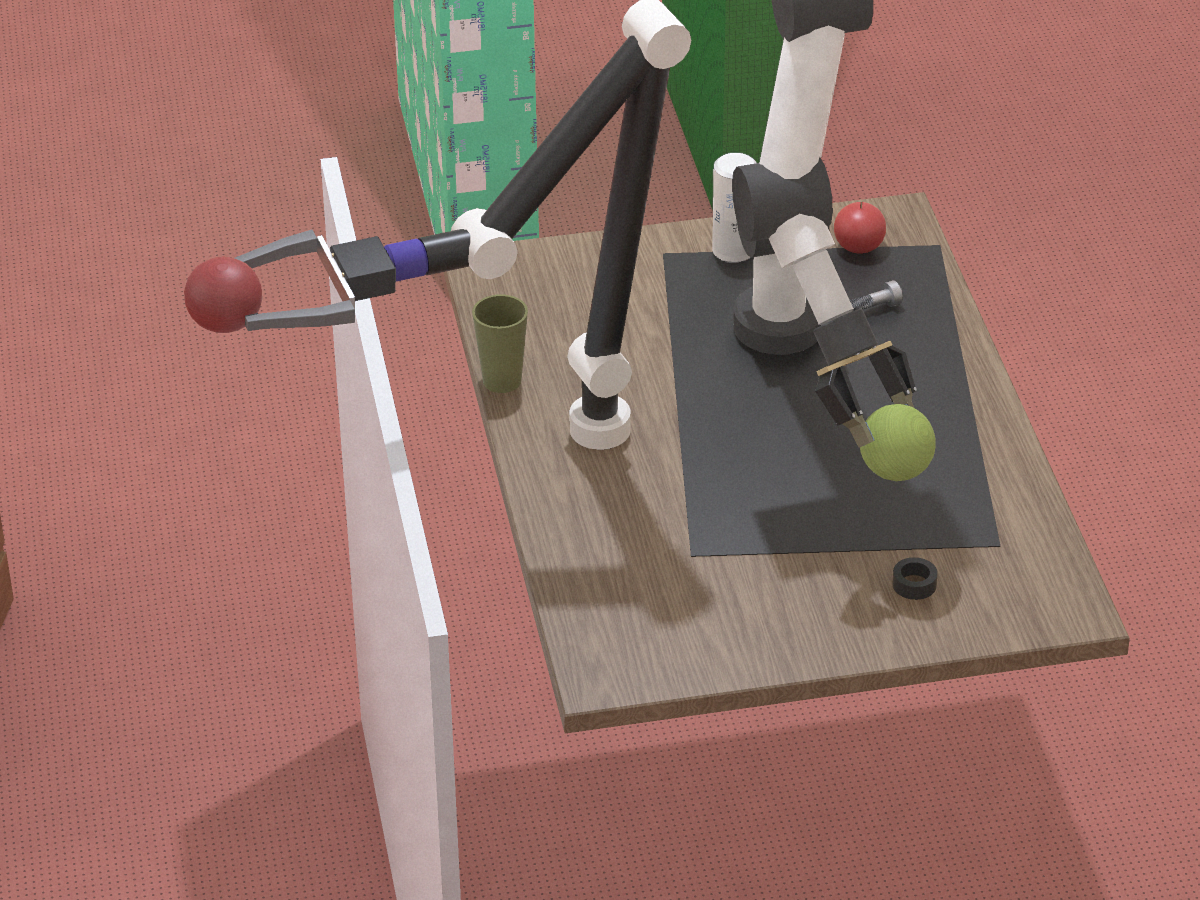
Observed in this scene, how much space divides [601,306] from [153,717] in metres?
1.23

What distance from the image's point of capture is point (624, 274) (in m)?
3.77

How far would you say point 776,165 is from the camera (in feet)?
12.03

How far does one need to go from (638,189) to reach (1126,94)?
7.789 feet

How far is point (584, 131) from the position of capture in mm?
3613

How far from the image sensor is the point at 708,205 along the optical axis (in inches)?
222.16

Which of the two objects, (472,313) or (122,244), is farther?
(122,244)

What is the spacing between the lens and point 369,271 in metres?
3.58

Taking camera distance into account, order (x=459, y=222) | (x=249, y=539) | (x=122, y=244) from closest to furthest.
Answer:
(x=459, y=222) → (x=249, y=539) → (x=122, y=244)

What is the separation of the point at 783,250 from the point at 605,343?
25.9 cm

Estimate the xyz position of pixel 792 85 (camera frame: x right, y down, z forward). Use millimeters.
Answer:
(207, -393, 3646)

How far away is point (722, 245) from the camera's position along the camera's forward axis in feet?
13.65

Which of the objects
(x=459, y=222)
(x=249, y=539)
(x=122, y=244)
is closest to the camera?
(x=459, y=222)

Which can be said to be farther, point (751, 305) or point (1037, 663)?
point (751, 305)

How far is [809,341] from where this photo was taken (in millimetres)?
4034

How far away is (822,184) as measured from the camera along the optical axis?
3.67 meters

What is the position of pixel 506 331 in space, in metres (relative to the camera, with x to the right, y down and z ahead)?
(-0.108, -0.137, 3.917)

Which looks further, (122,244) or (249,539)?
(122,244)

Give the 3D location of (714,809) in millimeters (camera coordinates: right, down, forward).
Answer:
(155, 485, 4568)

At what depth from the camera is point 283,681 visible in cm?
476.7

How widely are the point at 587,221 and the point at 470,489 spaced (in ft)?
2.32

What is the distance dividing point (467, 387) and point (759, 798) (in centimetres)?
99.0

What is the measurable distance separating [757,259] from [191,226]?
6.036 feet
